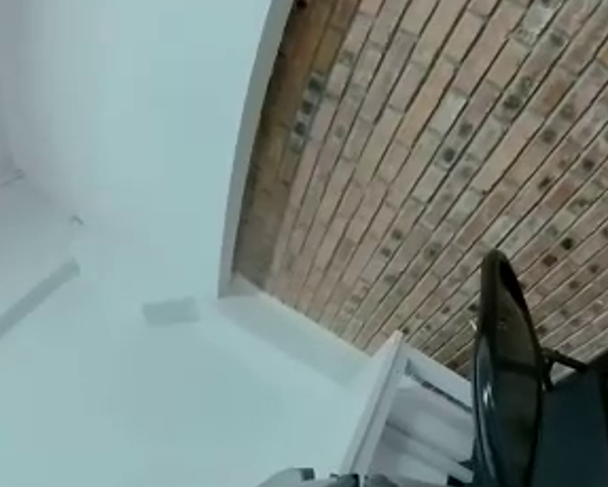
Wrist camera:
Q1. From this vantage point, how far off is pixel (149, 477)?
A1. The depth is 828 millimeters.

Q2. I need to know: is pixel (174, 208) over 630 millimeters from the camera? (yes/no)
A2. yes

Q3. Estimate the distance between the camera and pixel (414, 439).
A3. Roughly 1086 millimeters from the viewpoint.

Q4. What is the depth value of pixel (157, 289)?
A4. The depth is 1365 millimeters.

Q5. Next: pixel (147, 331) or pixel (280, 464), which is closer to the camera?
A5. Closer: pixel (280, 464)

